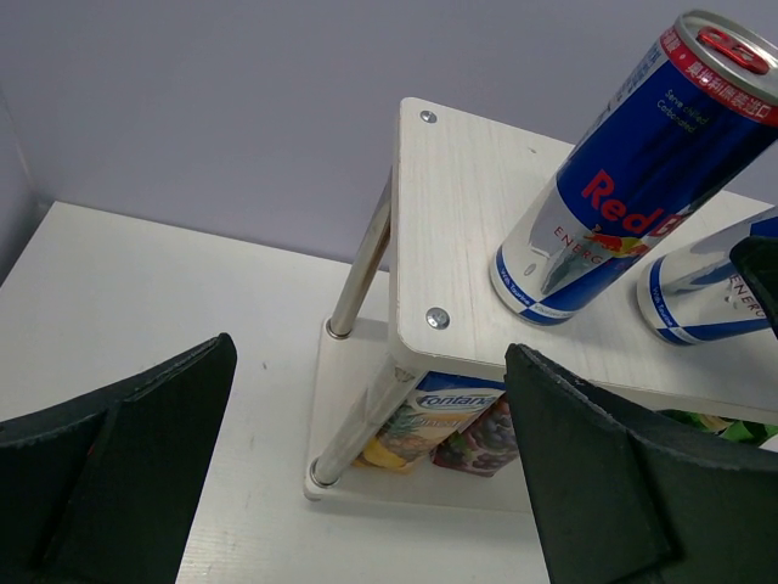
tcp to the blue-and-silver can near (693, 114) along the approach axis, how far
about 59 millimetres
Does the blue-and-silver can near (693, 114) lie left or right of the jaws?
right
